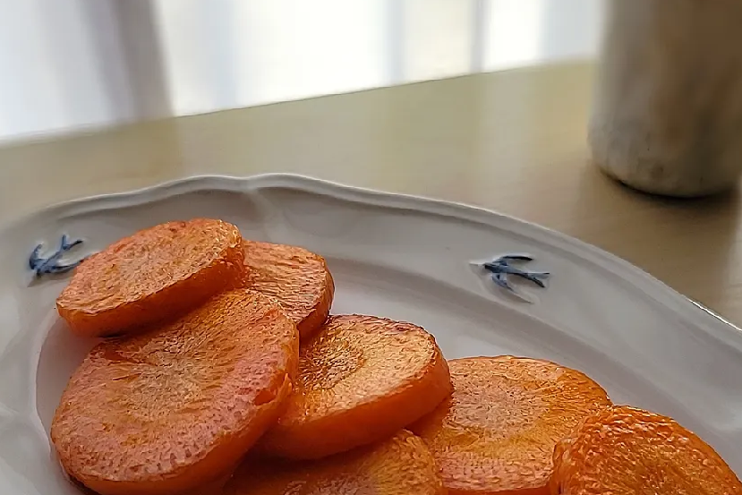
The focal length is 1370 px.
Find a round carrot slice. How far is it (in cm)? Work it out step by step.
Pixel: (176, 399)
Opposite edges: (64, 468), (294, 326)
Size in pixels = sqrt((294 - 64)**2 + (468 - 326)**2) = 270 px
Actual size ~ 4.4 cm
Distance = focal length * actual size / size in pixels = 1370 * 4.4 / 270 = 22.3 cm
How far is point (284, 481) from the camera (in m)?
0.218
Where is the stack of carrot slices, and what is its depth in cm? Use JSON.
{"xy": [400, 471], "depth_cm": 21.3}
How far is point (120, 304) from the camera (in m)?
0.241
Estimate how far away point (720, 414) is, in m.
0.234
